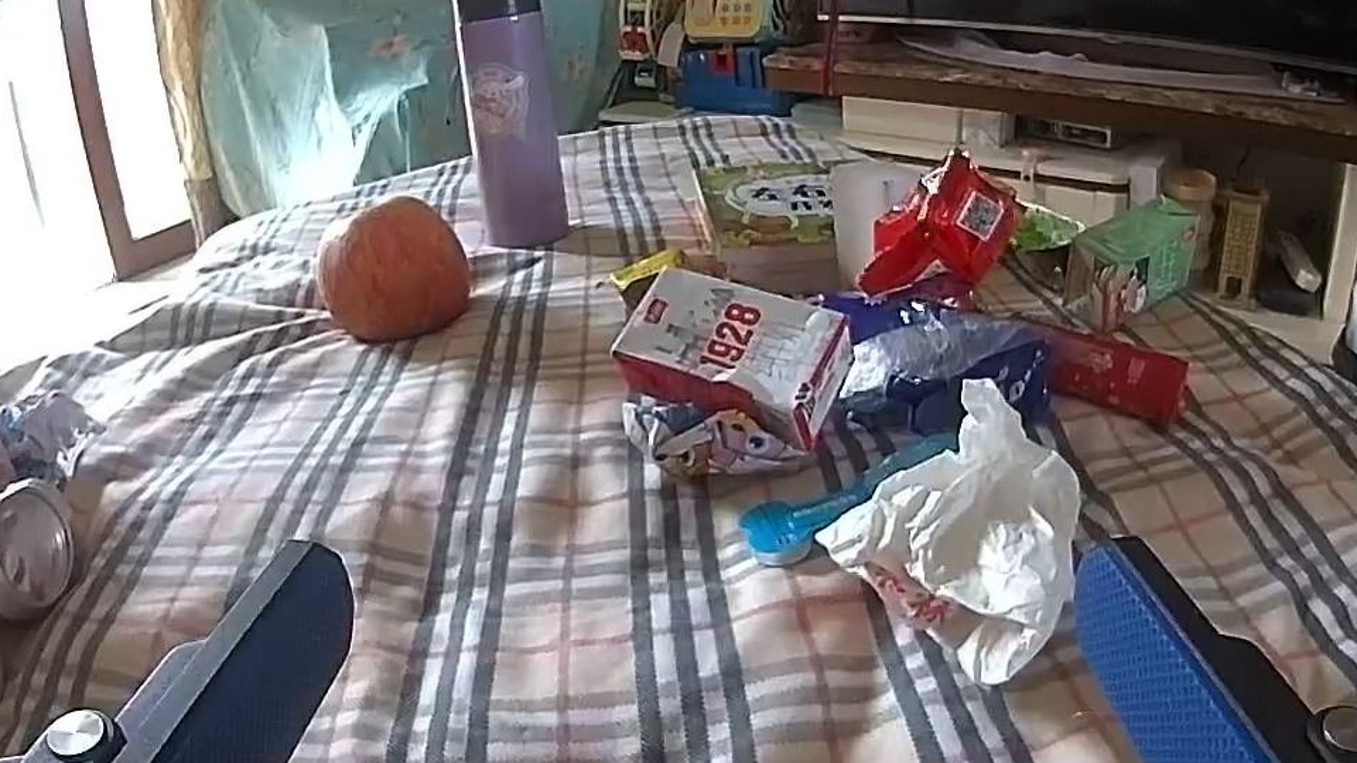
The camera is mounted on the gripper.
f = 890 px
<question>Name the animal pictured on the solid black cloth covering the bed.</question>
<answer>The cloth isn't solid black; it has a pale plaid pattern of stripes and no animal is visible on it.</answer>
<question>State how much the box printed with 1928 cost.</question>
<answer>I can't tell what it cost from the photo.</answer>
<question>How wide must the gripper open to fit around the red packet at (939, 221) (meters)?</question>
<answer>My estimate is 0.070 meters.</answer>
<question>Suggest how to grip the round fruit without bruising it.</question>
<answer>Gently, around its sides</answer>
